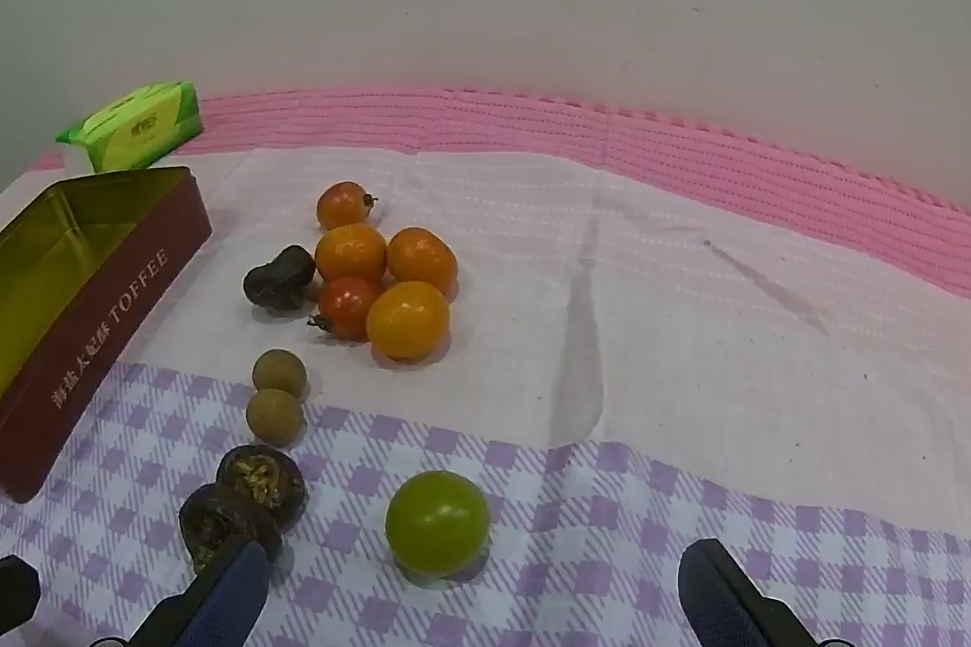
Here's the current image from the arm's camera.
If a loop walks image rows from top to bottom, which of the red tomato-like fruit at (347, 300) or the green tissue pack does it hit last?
The red tomato-like fruit.

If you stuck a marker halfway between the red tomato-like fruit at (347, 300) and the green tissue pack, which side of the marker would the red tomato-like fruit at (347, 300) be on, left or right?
Right.

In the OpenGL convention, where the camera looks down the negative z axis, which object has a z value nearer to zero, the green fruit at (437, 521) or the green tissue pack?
The green fruit.

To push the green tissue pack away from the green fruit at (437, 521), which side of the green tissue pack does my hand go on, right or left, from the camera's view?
Right.

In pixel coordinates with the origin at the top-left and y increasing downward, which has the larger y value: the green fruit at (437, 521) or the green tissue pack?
The green fruit.

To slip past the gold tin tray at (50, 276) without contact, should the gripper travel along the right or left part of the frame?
Right.

